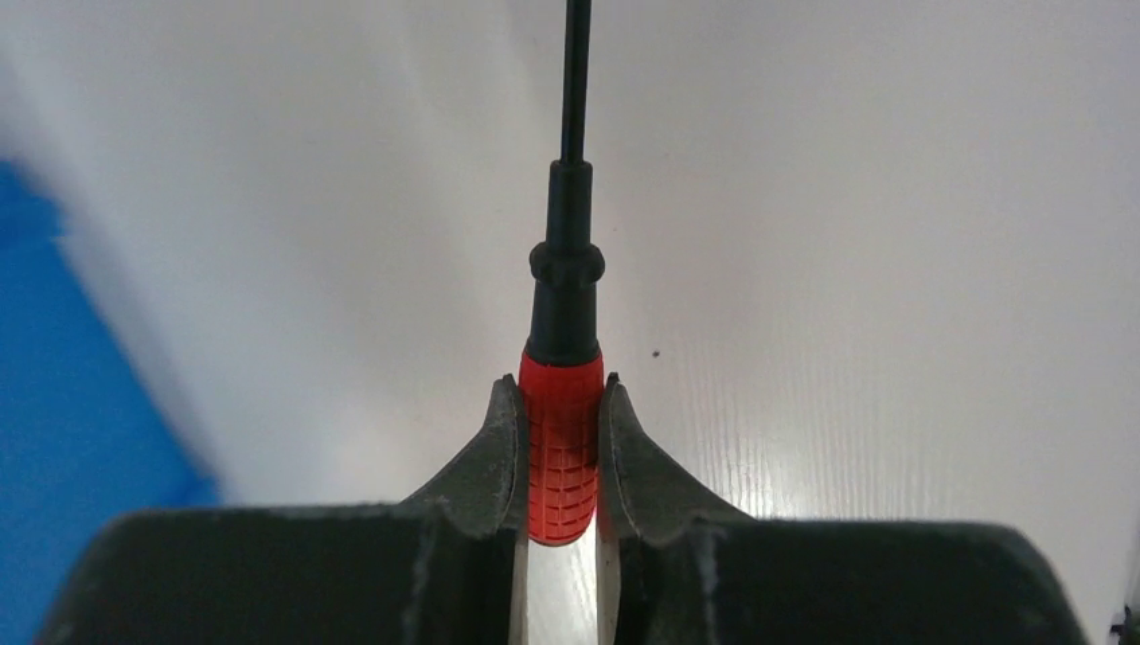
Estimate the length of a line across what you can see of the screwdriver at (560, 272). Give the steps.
Physical span ≈ 1.4 cm
Edges: (531, 272), (601, 273)
Span in the image = √((601 - 531)² + (273 - 272)²) = 70 px
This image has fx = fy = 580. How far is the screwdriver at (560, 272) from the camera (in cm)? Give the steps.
Depth = focal length × physical span / span in the image = 580 × 1.4 / 70 = 11.6 cm
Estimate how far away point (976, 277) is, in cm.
21.7
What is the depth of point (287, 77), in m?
0.193
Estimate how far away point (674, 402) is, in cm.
24.6
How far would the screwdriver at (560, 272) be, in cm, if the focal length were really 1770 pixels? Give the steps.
Depth = focal length × physical span / span in the image = 1770 × 1.4 / 70 = 35.4 cm
